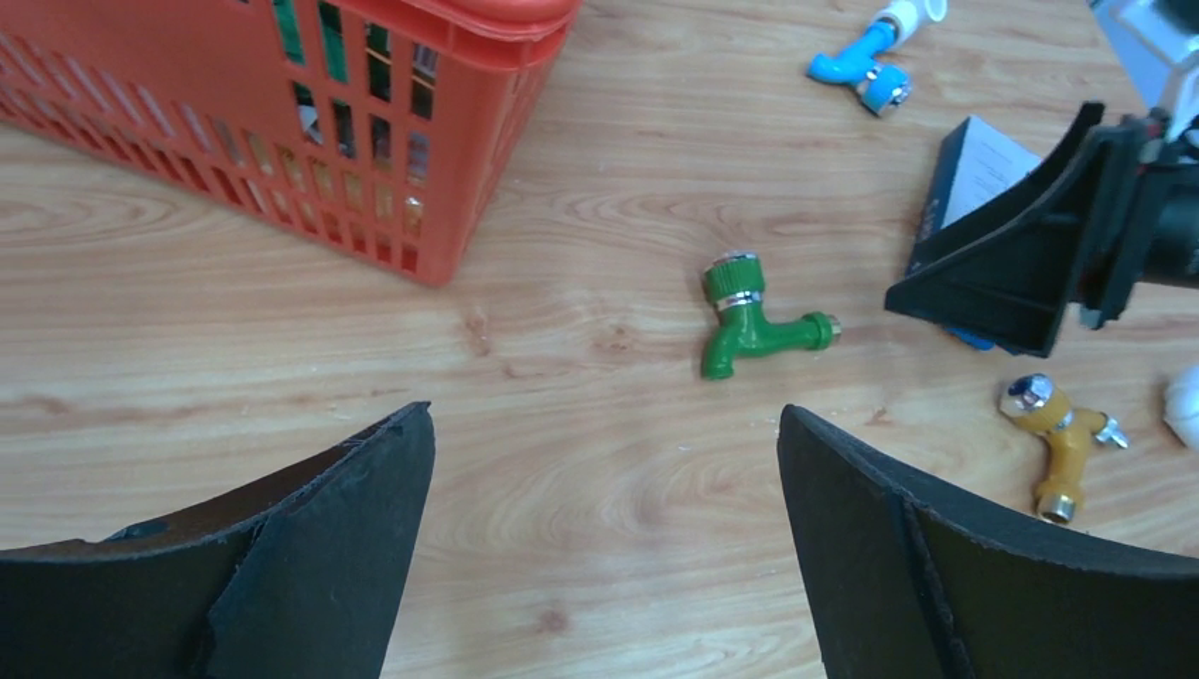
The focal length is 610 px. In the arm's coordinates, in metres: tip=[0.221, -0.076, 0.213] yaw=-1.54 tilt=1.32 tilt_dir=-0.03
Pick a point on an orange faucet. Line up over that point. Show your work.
Orange faucet: pixel (1058, 433)
Spot straight below the gripper: (508, 528)
Error right in the picture ≈ 0.393 m
Error up in the picture ≈ 0.081 m
Picture right, in the arm's axes = (cos(yaw), sin(yaw)) = (cos(-1.54), sin(-1.54)) = (0.031, -1.000)
Picture up, in the arm's axes = (-sin(yaw), cos(yaw)) = (1.000, 0.031)
Move = error right * picture right + error up * picture up = 0.393 * (0.031, -1.000) + 0.081 * (1.000, 0.031) = (0.093, -0.390) m
Target = tip + move = (0.221, -0.076) + (0.093, -0.390) = (0.314, -0.466) m
Distance to move = sqrt(0.093^2 + (-0.390)^2) = 0.401 m
Lined up to begin with (within 0.02 m)? 0.401 >= 0.02, so no
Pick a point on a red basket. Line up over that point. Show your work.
Red basket: pixel (467, 170)
Spot straight below the gripper: (508, 528)
Error right in the picture ≈ -0.042 m
Error up in the picture ≈ 0.117 m
Picture right, in the arm's axes = (cos(yaw), sin(yaw)) = (cos(-1.54), sin(-1.54)) = (0.031, -1.000)
Picture up, in the arm's axes = (-sin(yaw), cos(yaw)) = (1.000, 0.031)
Move = error right * picture right + error up * picture up = -0.042 * (0.031, -1.000) + 0.117 * (1.000, 0.031) = (0.116, 0.046) m
Target = tip + move = (0.221, -0.076) + (0.116, 0.046) = (0.337, -0.030) m
Distance to move = sqrt(0.116^2 + 0.046^2) = 0.125 m
Lined up to begin with (within 0.02 m)? 0.125 >= 0.02, so no
